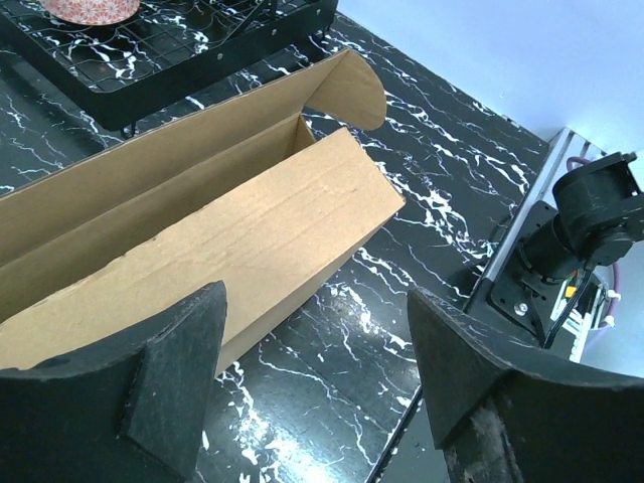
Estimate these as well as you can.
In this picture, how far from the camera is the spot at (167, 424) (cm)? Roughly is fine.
Around 9 cm
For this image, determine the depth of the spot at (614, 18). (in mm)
Around 533 mm
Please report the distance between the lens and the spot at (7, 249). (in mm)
Around 157 mm
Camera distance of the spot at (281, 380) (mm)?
Around 344 mm
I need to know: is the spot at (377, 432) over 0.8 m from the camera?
No
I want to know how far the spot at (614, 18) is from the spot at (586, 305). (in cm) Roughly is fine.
Around 40 cm
